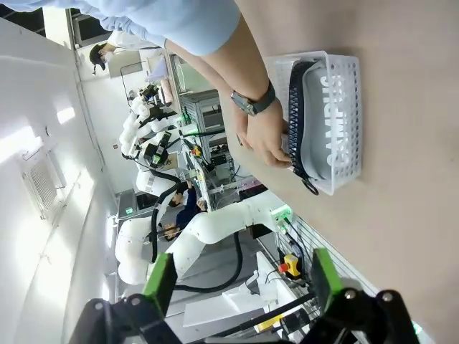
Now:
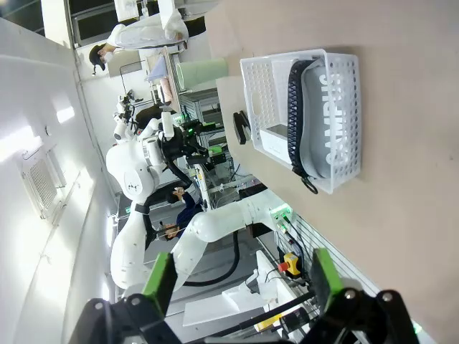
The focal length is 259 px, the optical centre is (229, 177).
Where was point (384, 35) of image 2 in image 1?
[385, 37]
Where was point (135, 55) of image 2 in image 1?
[136, 56]
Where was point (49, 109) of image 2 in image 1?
[50, 109]
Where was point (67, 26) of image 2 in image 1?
[67, 26]
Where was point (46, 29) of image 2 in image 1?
[47, 29]
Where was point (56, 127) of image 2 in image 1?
[56, 127]
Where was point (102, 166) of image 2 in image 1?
[102, 167]
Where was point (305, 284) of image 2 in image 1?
[306, 285]
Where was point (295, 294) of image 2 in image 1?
[295, 295]
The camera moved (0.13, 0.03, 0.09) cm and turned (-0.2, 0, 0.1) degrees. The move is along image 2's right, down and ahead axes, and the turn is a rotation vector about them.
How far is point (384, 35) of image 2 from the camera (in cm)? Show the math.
Same point in image 1: (385, 37)
Lens distortion: too large to triangulate
Depth ≈ 25.8 cm
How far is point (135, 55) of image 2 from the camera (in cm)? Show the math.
Same point in image 1: (136, 56)
Lens distortion: too large to triangulate
Depth ≈ 493.0 cm
